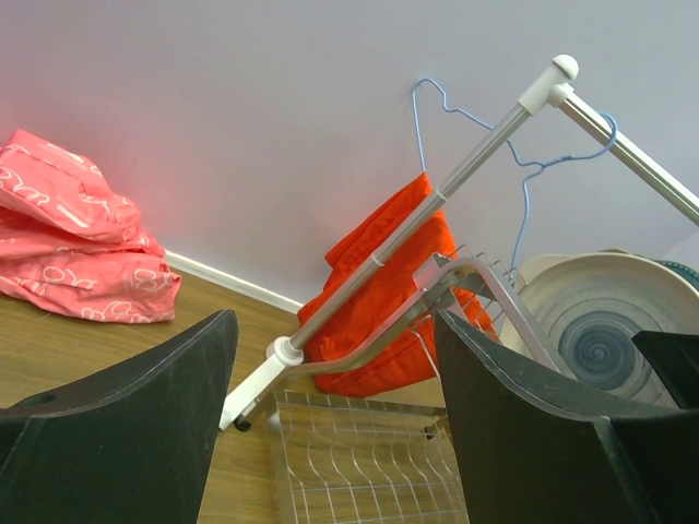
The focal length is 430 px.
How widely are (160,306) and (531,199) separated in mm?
643

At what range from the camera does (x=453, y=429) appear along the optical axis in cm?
12.5

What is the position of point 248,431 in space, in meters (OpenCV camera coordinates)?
(-0.142, 0.225, 0.583)

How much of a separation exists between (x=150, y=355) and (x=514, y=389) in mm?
82

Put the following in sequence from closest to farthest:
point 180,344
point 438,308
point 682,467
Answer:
point 682,467 < point 180,344 < point 438,308

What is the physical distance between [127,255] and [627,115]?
2.598 feet

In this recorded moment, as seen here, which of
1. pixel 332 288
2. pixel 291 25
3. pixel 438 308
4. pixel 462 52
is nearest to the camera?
pixel 438 308

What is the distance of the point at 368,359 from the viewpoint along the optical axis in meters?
0.427

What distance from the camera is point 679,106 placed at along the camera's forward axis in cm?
68.7

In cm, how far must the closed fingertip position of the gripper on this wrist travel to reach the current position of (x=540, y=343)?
18.8

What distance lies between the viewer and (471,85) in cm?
62.1

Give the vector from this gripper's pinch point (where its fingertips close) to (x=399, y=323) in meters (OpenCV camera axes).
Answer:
(0.049, 0.033, 0.245)

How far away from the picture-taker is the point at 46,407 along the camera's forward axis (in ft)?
0.228

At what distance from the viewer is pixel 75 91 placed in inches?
21.87

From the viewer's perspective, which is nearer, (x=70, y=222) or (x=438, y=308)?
(x=438, y=308)

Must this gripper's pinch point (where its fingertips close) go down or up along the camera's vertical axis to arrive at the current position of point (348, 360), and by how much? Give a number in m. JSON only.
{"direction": "down", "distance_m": 0.075}

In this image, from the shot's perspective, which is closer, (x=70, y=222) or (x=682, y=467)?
(x=682, y=467)

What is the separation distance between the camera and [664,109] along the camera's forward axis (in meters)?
0.686

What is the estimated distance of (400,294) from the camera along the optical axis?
1.944ft

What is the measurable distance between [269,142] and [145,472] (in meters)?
0.604

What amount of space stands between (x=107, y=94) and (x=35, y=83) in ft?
0.273

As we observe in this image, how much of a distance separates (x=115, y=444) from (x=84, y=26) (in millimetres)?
611

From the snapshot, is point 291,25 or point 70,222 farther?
point 291,25

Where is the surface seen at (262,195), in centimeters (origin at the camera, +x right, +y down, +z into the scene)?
(-14.5, -11.6, 69.4)

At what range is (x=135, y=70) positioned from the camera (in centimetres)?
55.0

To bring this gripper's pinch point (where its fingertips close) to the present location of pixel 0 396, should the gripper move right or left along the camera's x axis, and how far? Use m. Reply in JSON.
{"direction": "left", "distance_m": 0.359}

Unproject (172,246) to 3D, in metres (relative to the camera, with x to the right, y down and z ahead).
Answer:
(-0.309, -0.036, 0.729)
